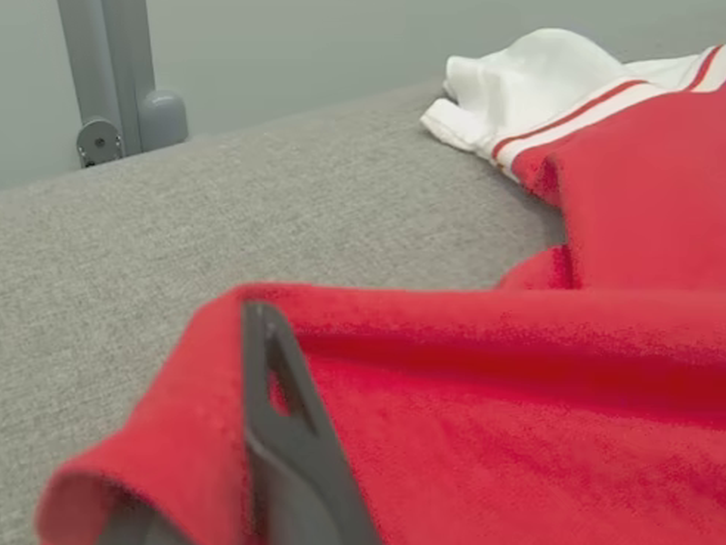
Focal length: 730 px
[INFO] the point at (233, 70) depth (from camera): 614 millimeters.
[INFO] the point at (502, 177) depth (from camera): 265 millimeters.
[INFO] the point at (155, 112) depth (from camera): 584 millimeters.
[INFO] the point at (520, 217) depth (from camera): 244 millimeters.
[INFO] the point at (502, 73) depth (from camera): 308 millimeters.
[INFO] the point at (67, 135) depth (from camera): 542 millimeters.
